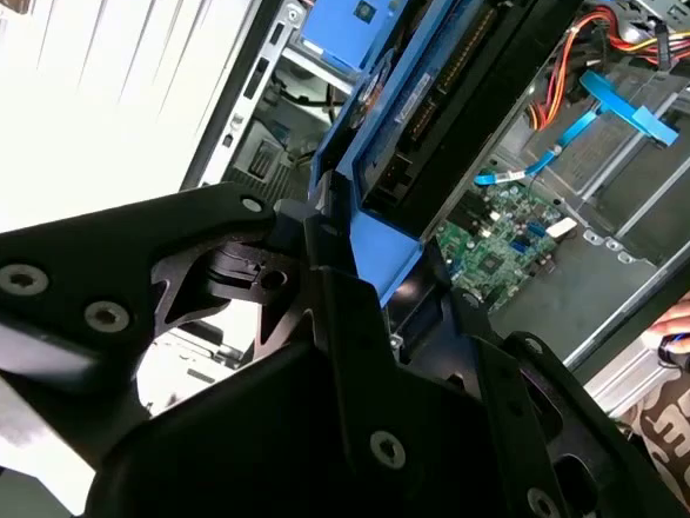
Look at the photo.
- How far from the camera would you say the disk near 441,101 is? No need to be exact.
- 13 cm.
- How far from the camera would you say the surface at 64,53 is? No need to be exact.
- 44 cm.
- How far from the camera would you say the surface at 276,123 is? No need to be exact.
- 46 cm.
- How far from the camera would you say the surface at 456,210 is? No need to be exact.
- 48 cm.
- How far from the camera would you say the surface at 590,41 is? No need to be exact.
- 36 cm.
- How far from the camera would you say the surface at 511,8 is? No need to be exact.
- 12 cm.
